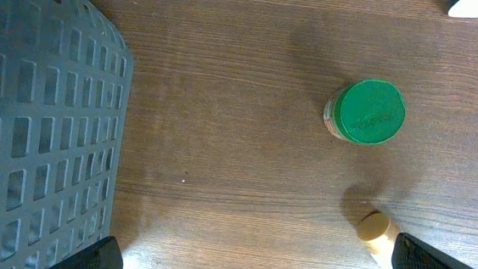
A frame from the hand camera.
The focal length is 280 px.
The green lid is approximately 70 millimeters in width.
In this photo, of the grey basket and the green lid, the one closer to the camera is the grey basket.
